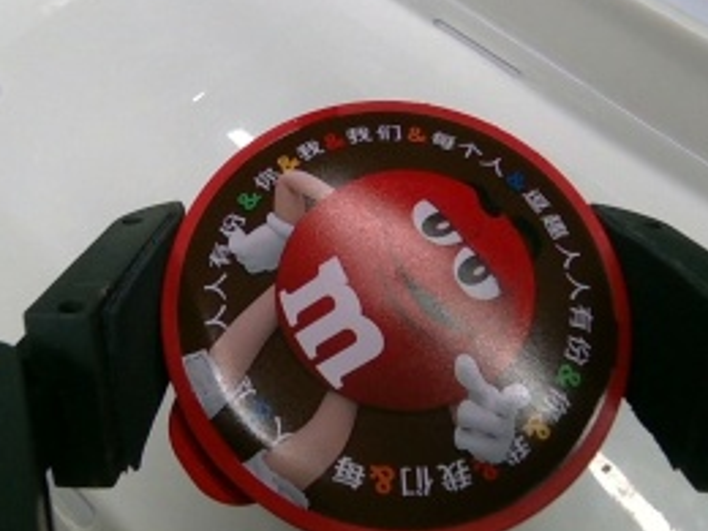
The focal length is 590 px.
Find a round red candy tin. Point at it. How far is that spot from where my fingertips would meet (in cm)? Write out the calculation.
Where the fingertips would meet: at (378, 257), depth ≈ 11.2 cm
Round red candy tin: at (396, 317), depth ≈ 8.1 cm
Ahead = object depth − fingertip depth = 8.1 − 11.2 = -3.1 cm
Right of the fingertips ≈ 0.0 cm
Down from the fingertips ≈ 0.6 cm
Total distance = √(ahead² + right² + down²) = √((-3.1)² + 0.0² + 0.6²) = 3.2 cm
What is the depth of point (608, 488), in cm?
13.8
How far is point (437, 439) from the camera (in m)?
0.075
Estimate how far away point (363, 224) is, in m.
0.086
